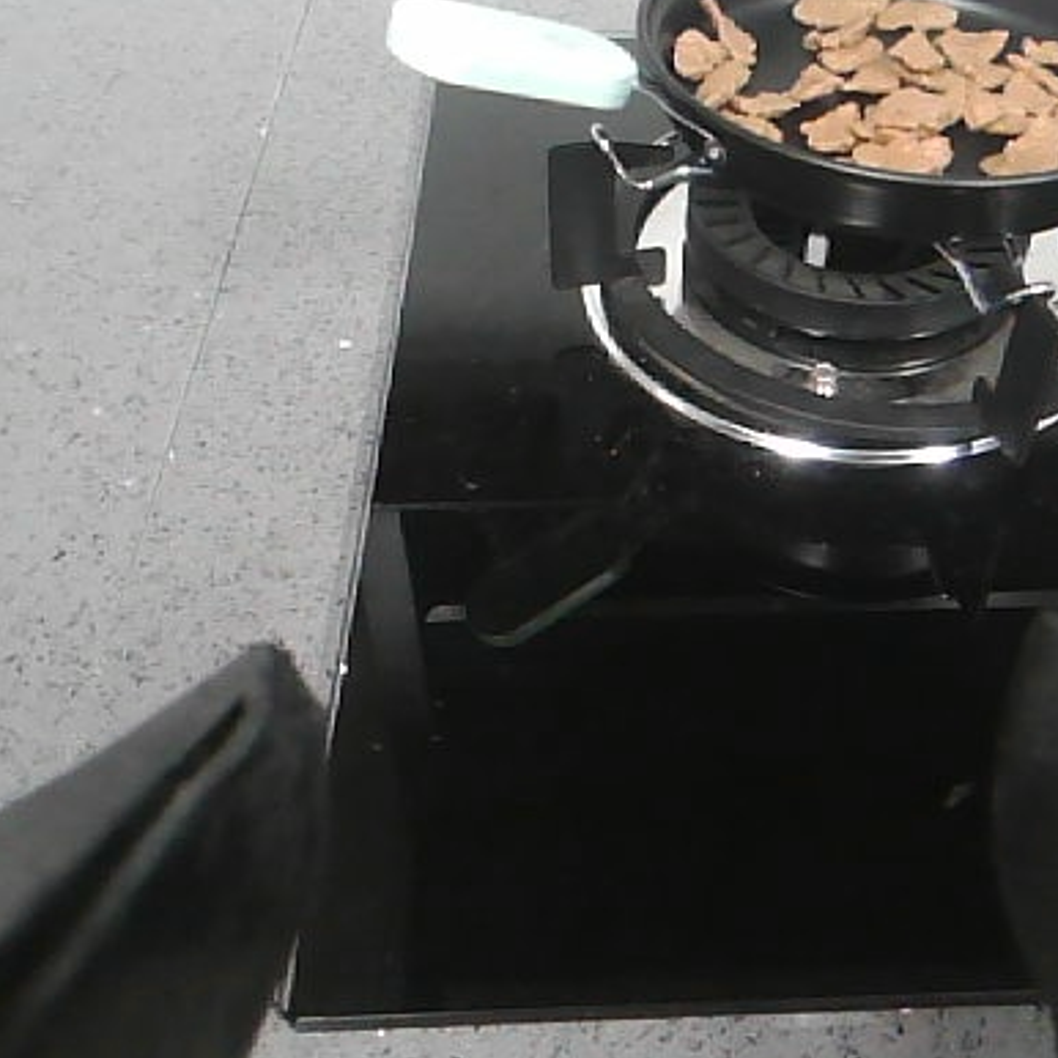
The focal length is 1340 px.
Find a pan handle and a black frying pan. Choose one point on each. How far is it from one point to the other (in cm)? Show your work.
Pan handle: pixel (511, 50), depth ≈ 32.7 cm
Black frying pan: pixel (916, 64), depth ≈ 41.0 cm
Gap across the image ≈ 11.4 cm
Depth gap = 41.0 − 32.7 = 8.3 cm
Straight-line distance = √(gap across the image² + depth gap²) = √(11.4² + 8.3²) = 14.1 cm
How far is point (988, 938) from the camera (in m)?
0.290
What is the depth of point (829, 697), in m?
0.332
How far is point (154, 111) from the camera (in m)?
0.520
